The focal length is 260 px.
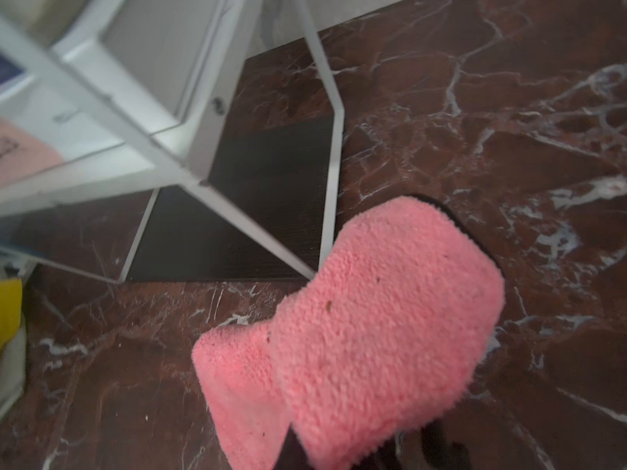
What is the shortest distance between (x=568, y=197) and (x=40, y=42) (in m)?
0.31

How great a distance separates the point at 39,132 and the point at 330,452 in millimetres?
184

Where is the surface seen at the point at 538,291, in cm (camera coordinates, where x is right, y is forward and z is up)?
(16.9, 18.8, -4.0)

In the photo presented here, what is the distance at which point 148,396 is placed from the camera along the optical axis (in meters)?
0.29

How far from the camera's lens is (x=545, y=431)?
0.16 m

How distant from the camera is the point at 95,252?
435 millimetres

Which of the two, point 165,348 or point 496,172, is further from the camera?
point 165,348

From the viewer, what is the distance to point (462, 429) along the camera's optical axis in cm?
17.7

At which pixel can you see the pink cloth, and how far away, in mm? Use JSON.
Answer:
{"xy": [382, 325], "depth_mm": 72}

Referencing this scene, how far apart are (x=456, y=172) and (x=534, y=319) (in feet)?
0.44

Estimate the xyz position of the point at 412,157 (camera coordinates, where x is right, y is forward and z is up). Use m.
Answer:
(0.106, 0.274, 0.077)

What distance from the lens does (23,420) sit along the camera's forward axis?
0.35m

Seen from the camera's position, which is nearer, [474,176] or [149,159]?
[149,159]

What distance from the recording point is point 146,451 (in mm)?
265

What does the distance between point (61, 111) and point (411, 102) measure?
0.30 meters

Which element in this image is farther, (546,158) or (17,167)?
(546,158)

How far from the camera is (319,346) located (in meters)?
0.07

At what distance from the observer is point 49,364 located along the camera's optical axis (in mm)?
374
